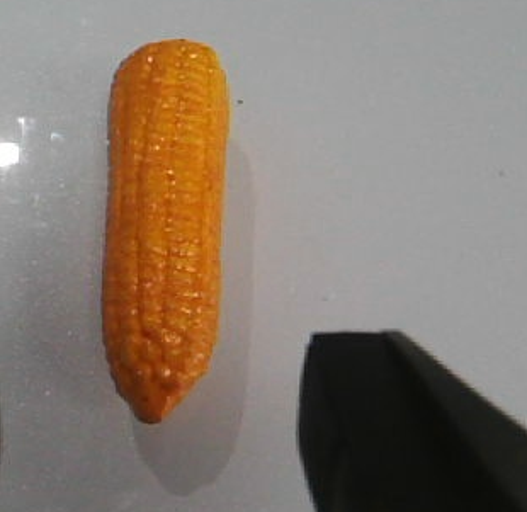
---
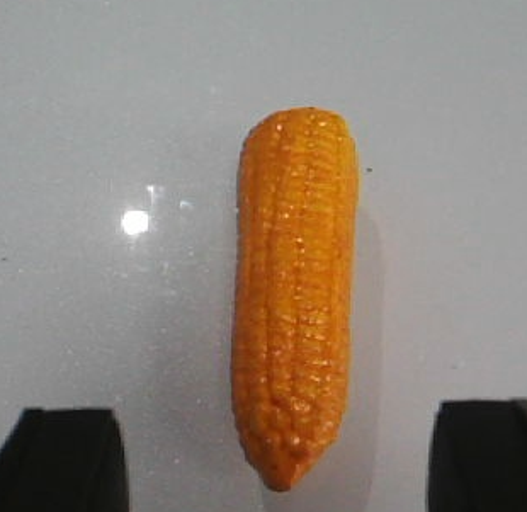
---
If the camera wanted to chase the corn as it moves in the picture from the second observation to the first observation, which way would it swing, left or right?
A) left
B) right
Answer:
A
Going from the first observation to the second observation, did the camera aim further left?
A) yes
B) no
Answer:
A
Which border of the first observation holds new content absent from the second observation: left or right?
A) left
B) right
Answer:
B
